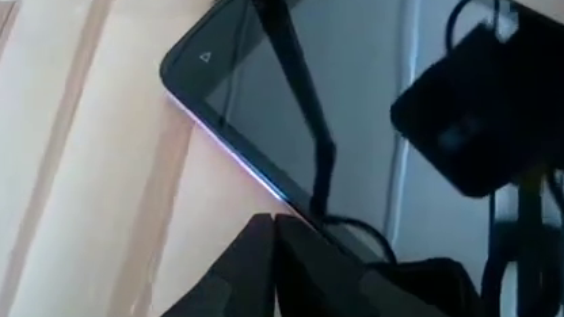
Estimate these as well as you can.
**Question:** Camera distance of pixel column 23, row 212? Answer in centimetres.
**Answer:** 12.0 centimetres

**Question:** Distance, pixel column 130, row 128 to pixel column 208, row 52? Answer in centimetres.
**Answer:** 3.6 centimetres

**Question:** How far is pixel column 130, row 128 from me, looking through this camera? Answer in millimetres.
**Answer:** 123 millimetres

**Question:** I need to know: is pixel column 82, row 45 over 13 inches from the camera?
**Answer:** no

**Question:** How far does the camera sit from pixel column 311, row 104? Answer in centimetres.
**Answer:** 12.9 centimetres

